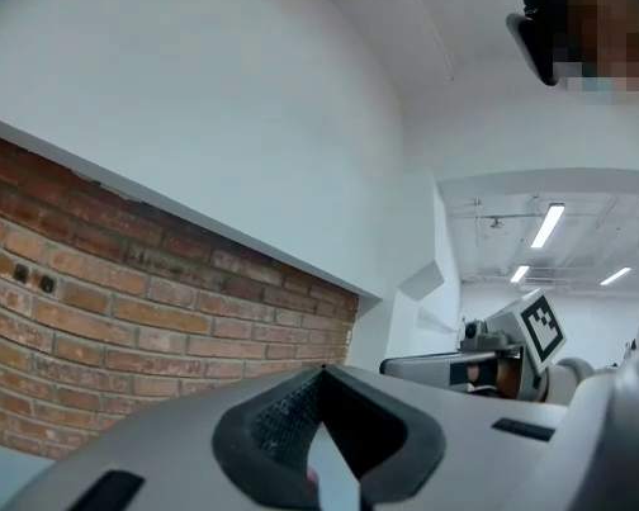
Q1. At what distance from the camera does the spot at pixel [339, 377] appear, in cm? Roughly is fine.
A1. 9

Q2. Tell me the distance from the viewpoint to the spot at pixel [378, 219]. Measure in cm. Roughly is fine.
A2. 84

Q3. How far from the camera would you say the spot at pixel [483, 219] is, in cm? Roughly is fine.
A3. 248

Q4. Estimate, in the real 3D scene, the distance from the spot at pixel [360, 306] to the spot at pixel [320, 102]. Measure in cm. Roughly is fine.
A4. 88

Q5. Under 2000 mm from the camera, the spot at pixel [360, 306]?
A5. Yes.

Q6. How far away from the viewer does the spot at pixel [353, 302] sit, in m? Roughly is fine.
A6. 0.90

